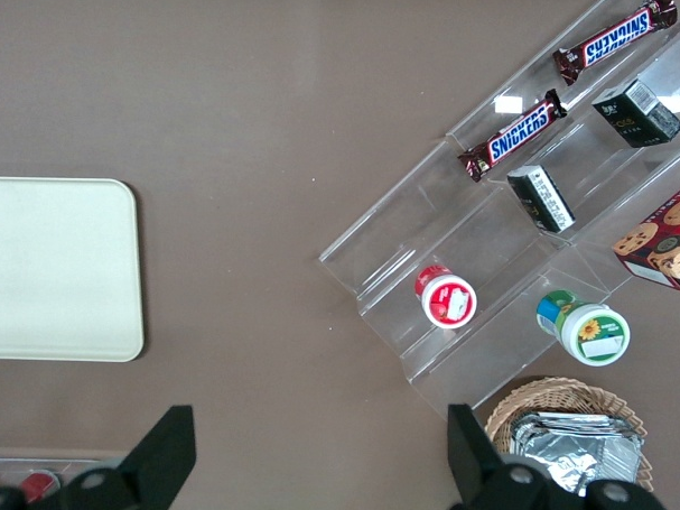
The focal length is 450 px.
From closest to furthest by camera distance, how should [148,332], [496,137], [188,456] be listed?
1. [188,456]
2. [496,137]
3. [148,332]

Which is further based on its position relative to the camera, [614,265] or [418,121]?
[418,121]

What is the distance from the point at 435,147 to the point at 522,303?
223 millimetres

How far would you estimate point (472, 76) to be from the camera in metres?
0.561

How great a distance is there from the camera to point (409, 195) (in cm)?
58.3

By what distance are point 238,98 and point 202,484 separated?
0.557 m

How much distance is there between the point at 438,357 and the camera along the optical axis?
0.541 m

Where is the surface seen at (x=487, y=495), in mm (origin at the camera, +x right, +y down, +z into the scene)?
(31, 50, 92)

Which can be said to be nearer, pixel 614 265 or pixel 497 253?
pixel 614 265

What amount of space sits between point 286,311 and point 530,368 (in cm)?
35.2

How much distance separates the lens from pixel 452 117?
569mm

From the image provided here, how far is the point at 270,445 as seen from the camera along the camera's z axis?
0.653m

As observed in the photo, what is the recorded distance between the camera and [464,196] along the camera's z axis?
58.3cm

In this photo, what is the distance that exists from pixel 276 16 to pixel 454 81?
0.237 meters

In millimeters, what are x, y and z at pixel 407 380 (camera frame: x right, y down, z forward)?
(93, 173, 611)

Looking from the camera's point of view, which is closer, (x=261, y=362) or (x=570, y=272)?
(x=570, y=272)

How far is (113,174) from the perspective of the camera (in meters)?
0.600

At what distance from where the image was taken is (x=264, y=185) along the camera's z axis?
592 mm

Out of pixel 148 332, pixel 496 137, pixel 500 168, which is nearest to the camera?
pixel 496 137

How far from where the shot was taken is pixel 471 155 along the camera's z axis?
0.508m

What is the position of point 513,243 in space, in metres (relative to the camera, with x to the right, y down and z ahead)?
(0.234, -0.015, 0.592)

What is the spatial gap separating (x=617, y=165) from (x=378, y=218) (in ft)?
1.028

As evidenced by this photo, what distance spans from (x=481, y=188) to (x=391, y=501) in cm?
47.1
